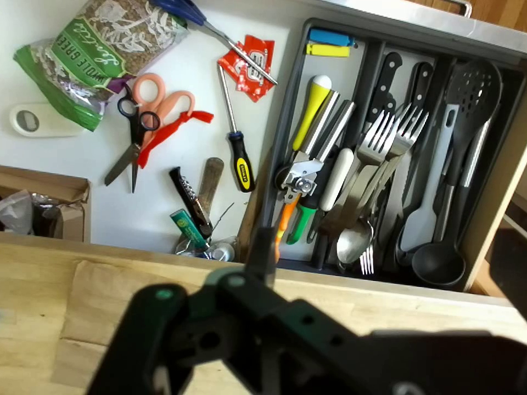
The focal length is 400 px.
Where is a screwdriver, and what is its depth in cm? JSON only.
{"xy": [237, 156], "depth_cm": 60.5}
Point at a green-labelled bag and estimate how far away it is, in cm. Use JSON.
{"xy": [100, 54], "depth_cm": 49.4}
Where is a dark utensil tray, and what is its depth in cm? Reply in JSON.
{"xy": [287, 127], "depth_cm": 59.4}
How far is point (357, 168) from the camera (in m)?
0.630
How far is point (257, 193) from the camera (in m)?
0.647
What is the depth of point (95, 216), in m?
0.648
